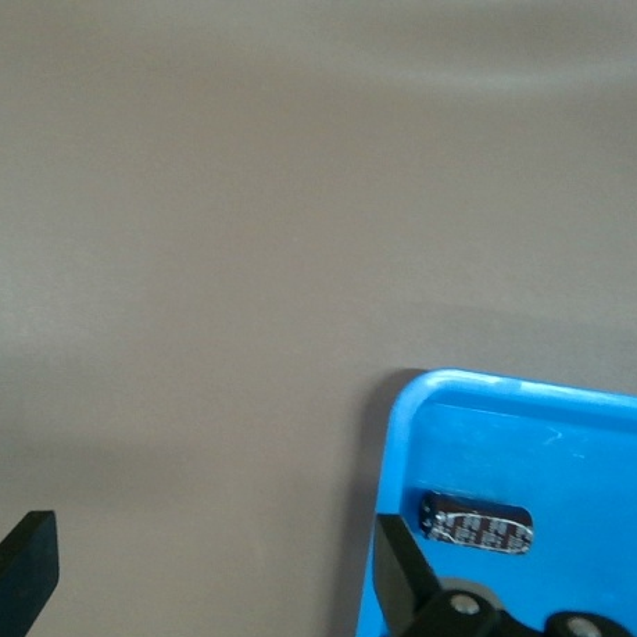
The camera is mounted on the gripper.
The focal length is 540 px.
<question>I'm curious how wide the dark electrolytic capacitor is. Roughly is fine.</question>
<answer>roughly 3 cm</answer>
<question>For this image, determine the depth of the dark electrolytic capacitor. Roughly is fine.</question>
<answer>It's 32 cm away.</answer>
<question>How much does the dark electrolytic capacitor measure along its longest side? Roughly is fine.</question>
<answer>close to 7 cm</answer>
